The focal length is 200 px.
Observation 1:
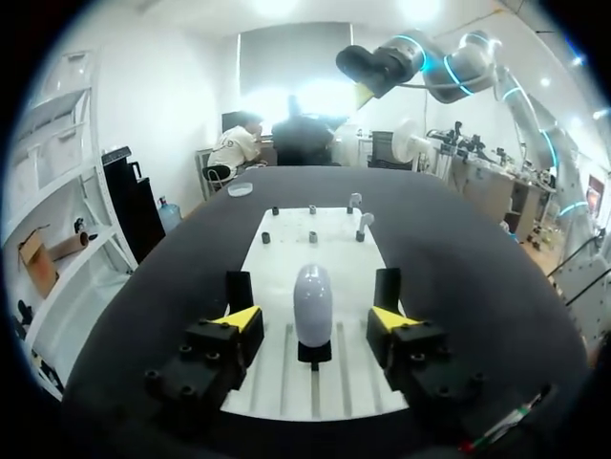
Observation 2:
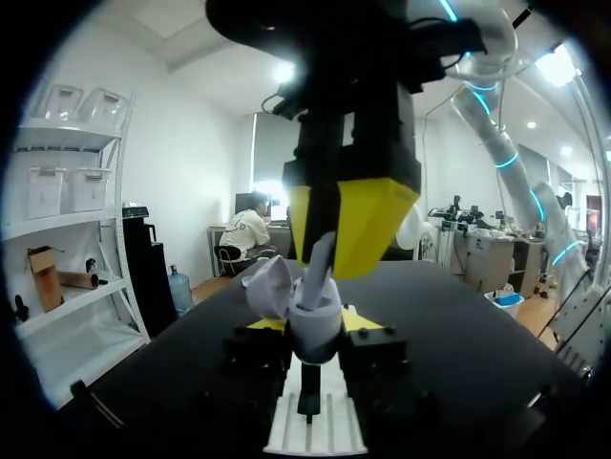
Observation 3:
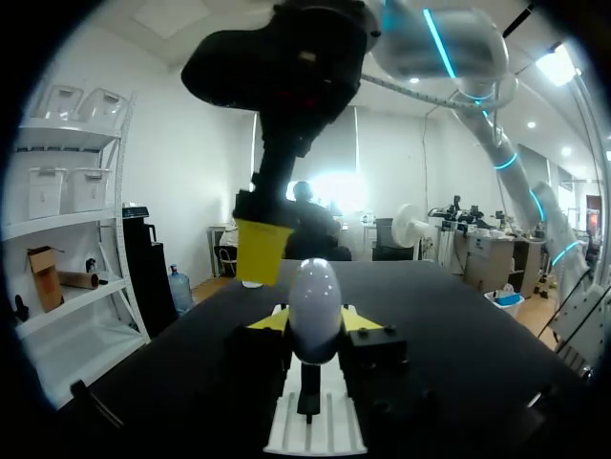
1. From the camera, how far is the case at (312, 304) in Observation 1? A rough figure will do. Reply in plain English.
From the lens, the case at (312, 304) in Observation 1 is about 106 millimetres away.
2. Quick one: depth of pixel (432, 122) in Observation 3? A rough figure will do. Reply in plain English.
Pixel (432, 122) in Observation 3 has a depth from the camera of 2424 millimetres.
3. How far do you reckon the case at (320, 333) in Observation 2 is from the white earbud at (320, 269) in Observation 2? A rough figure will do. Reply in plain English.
The direct distance between the case at (320, 333) in Observation 2 and the white earbud at (320, 269) in Observation 2 works out to 28 millimetres.
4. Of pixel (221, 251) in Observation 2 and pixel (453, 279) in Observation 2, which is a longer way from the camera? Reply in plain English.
Between pixel (453, 279) in Observation 2 and pixel (221, 251) in Observation 2, the one that lies farther from the camera is pixel (221, 251) in Observation 2.
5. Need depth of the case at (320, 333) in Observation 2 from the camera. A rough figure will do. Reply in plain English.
The camera sees the case at (320, 333) in Observation 2 at a depth of 78 millimetres.
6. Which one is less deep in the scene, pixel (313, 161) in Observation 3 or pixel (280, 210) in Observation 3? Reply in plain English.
In the depth comparison of pixel (313, 161) in Observation 3 and pixel (280, 210) in Observation 3, the closer one is pixel (280, 210) in Observation 3.
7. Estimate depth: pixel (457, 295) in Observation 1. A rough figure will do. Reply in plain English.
Along the camera's viewing axis, pixel (457, 295) in Observation 1 is 168 millimetres out.
